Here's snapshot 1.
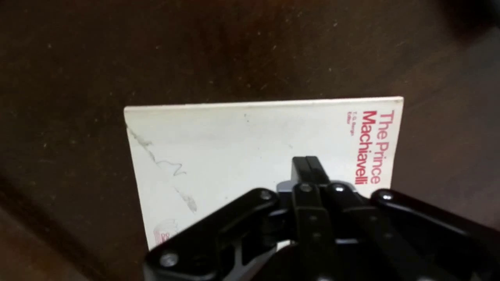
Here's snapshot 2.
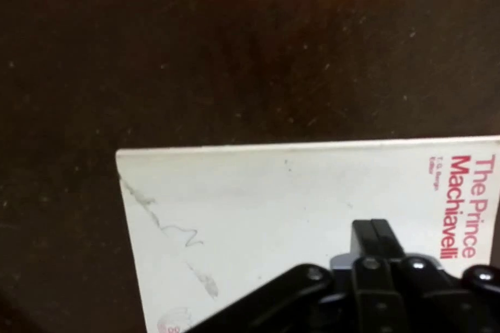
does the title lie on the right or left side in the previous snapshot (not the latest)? right
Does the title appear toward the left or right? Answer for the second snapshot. right
